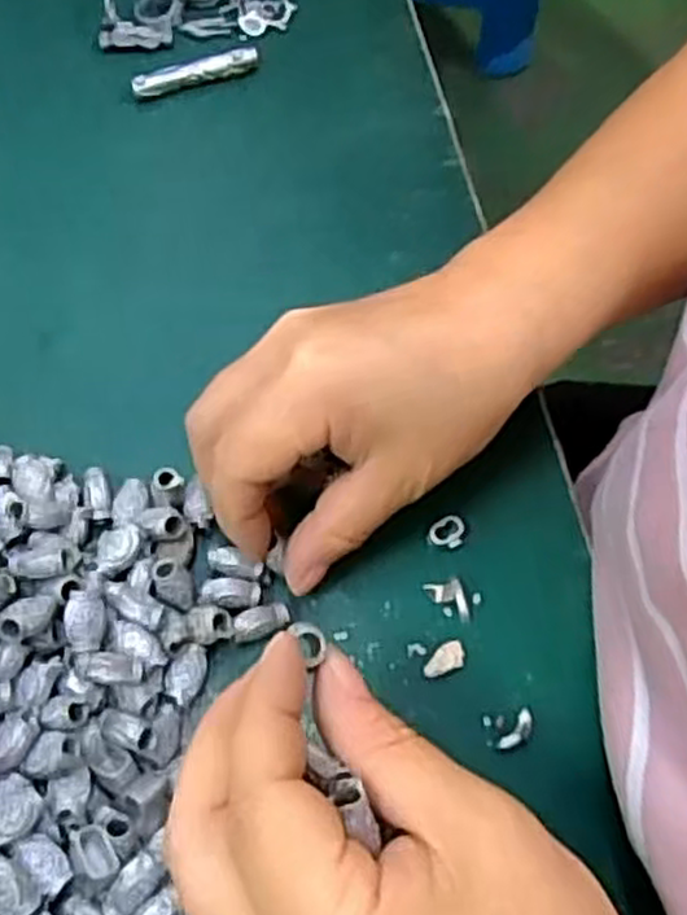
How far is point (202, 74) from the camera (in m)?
0.423
